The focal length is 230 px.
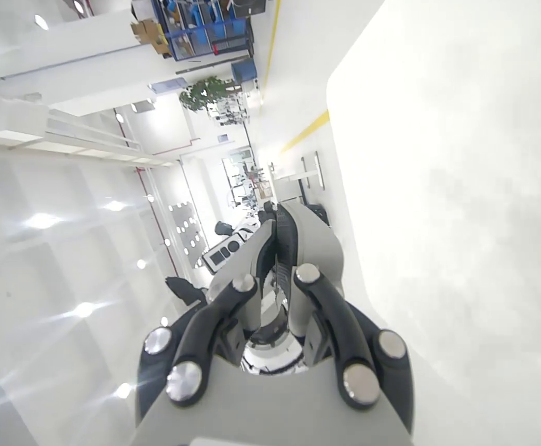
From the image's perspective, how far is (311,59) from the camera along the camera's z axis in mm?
2154

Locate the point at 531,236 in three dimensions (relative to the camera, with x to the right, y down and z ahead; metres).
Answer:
(0.236, 0.012, 0.204)

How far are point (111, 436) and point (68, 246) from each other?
4.655 meters

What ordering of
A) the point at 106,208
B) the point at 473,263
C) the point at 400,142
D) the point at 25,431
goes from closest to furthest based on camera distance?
the point at 473,263, the point at 400,142, the point at 25,431, the point at 106,208

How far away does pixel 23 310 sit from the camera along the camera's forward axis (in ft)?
15.841

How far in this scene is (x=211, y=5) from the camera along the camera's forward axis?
12.915 feet

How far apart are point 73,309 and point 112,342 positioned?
4.542 ft

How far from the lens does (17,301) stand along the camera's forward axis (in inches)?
189.20

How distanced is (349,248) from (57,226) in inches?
282.96

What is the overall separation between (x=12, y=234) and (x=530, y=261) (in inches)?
301.37

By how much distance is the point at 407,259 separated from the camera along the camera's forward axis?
399 millimetres

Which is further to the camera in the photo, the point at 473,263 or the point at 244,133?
the point at 244,133

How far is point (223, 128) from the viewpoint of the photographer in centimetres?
849.1

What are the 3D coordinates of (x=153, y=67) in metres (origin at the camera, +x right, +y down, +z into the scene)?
(-2.351, -3.135, 4.637)

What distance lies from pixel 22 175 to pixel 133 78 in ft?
12.369

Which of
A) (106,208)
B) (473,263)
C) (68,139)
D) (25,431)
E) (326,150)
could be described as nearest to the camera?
(473,263)

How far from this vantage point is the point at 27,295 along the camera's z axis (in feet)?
16.335

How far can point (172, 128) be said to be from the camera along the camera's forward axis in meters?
8.656

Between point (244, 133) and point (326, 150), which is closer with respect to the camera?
point (326, 150)

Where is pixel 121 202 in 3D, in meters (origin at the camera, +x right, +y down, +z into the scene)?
(-5.200, -0.739, 8.149)

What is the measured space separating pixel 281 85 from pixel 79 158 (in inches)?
276.95

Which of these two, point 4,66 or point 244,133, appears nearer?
point 4,66

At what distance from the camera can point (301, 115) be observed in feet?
9.424
